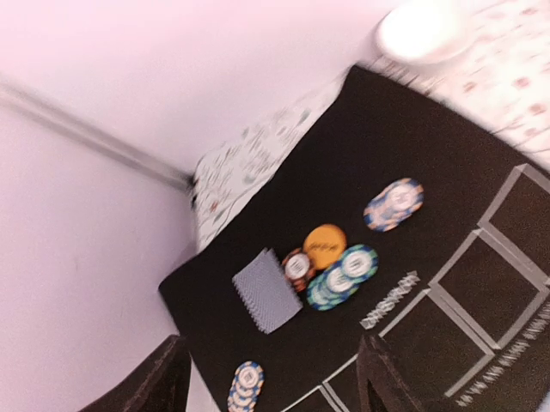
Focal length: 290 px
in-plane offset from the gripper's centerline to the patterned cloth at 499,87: right by 252 mm and up by 99 mm
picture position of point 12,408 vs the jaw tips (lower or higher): lower
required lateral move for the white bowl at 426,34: right
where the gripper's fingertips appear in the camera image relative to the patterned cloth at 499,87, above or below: below
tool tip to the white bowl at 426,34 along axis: 261 mm
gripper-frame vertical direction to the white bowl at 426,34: up
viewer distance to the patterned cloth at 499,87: 241 mm
